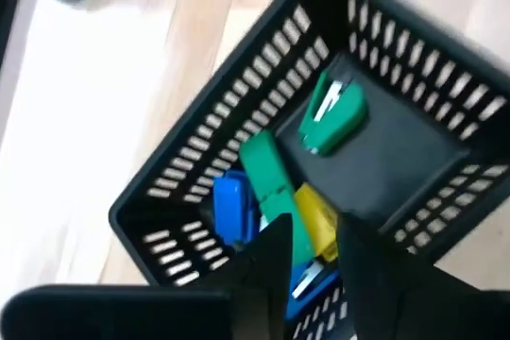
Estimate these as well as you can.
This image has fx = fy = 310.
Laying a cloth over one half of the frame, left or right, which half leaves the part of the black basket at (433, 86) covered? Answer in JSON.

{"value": "right"}

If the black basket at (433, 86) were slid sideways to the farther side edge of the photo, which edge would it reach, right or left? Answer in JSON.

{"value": "left"}

